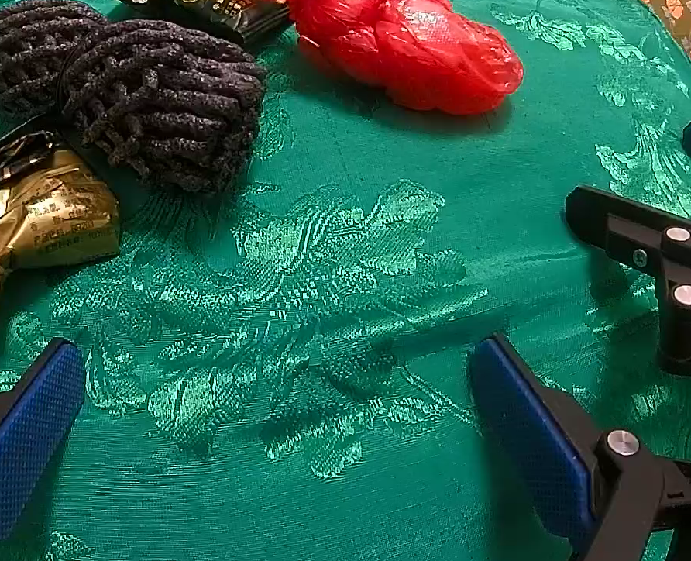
Relative to the camera, is the spot at pixel (410, 180) farther off than the spot at pixel (658, 350)? (yes/no) Yes.
For this image, is the camera closer to the spot at pixel (543, 435) or not, when compared with the spot at pixel (486, 29)? (yes/no) Yes.
Distance from camera to the spot at pixel (670, 139): does it exceed 0.3 m? (yes/no) No.
